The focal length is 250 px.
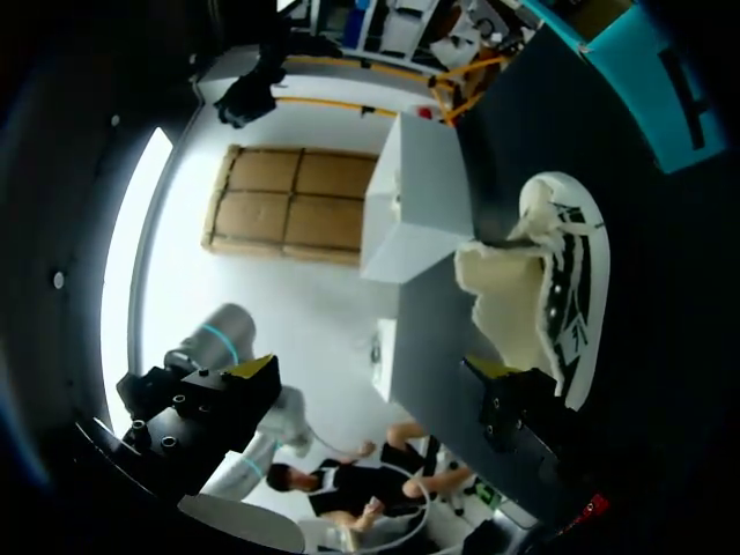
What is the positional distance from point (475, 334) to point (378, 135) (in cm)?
187.3

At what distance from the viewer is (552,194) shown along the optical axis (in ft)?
0.529

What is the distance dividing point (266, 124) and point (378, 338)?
193.3cm

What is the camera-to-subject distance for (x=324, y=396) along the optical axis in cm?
145.5

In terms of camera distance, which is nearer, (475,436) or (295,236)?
(475,436)

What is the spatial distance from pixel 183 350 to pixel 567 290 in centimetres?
42.4

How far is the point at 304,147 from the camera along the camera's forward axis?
1559mm

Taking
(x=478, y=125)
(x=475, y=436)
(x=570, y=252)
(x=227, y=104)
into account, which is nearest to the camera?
(x=570, y=252)

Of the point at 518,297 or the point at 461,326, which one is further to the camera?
the point at 461,326

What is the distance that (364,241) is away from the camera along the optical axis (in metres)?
0.746

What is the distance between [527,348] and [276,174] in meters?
1.703

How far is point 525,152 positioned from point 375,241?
1.712 feet

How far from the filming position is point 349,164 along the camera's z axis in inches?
61.73

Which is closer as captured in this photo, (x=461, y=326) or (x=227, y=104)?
(x=461, y=326)

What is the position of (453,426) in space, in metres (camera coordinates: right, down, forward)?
(0.152, 0.274, 0.359)

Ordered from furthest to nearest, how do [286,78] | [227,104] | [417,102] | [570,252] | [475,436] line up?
[417,102], [286,78], [227,104], [475,436], [570,252]

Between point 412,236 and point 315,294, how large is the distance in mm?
1216

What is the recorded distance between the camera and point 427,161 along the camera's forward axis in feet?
1.380

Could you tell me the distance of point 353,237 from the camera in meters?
1.490

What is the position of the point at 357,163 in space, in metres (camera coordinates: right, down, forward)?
(-0.079, -0.756, 1.576)

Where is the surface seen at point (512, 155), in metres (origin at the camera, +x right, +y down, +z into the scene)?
(0.217, -0.178, 0.294)

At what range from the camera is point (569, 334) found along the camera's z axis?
0.460ft

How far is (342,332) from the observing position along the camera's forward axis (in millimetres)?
1538
